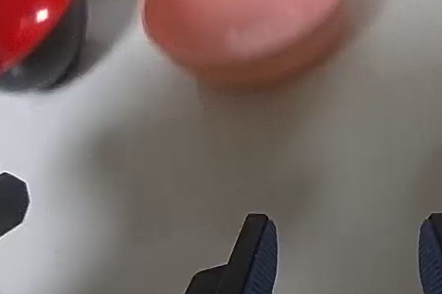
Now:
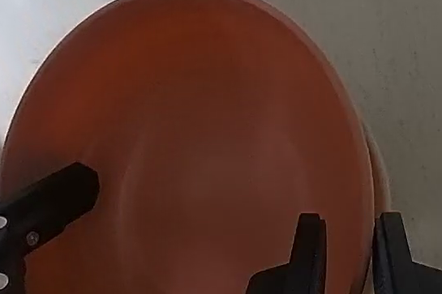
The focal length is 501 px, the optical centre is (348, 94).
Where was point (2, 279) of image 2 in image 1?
on the gripper
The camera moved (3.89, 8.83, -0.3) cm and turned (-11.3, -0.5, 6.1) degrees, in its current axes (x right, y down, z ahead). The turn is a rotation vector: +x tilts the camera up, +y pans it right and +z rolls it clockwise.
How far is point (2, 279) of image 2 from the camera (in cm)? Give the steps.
In image 1: it moves with the camera, so can't triangulate
Depth ≈ 9.6 cm
